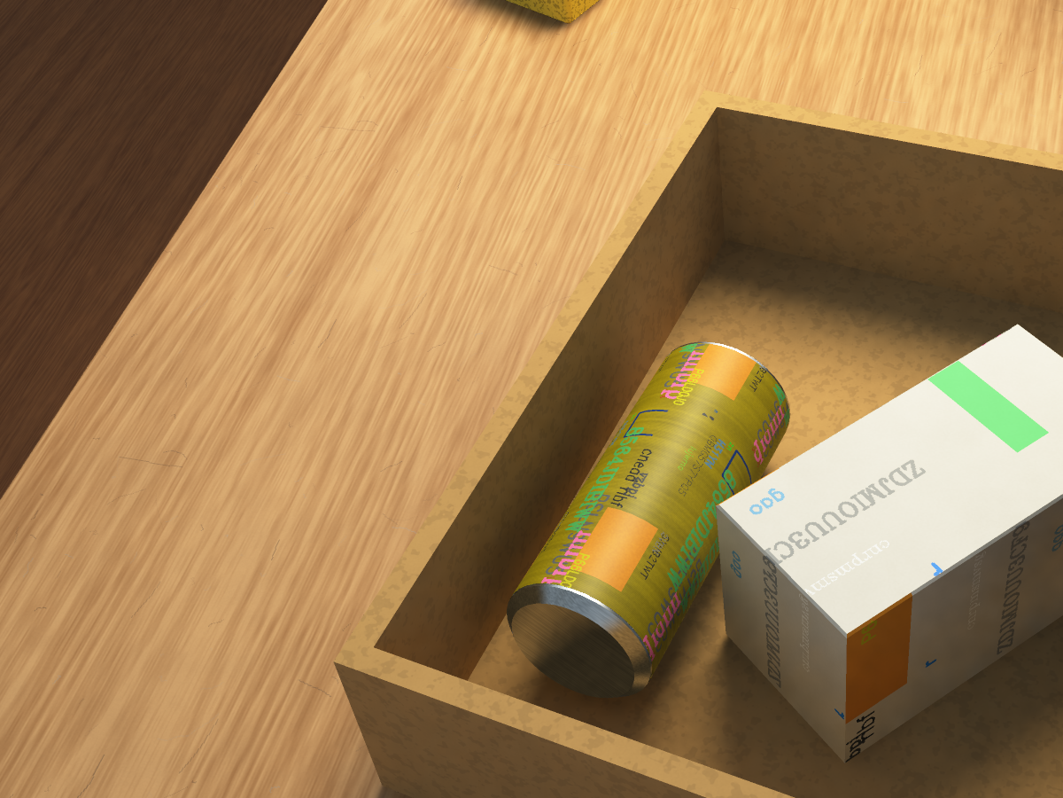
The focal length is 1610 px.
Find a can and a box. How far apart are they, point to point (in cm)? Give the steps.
Can: pixel (647, 522), depth ≈ 53.3 cm
Box: pixel (904, 545), depth ≈ 49.3 cm
Offset in the image plane ≈ 7.6 cm
Depth offset = 53.3 - 49.3 = 4.0 cm
Straight-line distance = √(offset in the image plane² + depth offset²) = √(7.6² + 4.0²) = 8.6 cm
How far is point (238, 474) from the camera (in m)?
0.655
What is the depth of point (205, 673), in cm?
58.9
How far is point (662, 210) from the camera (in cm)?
62.8
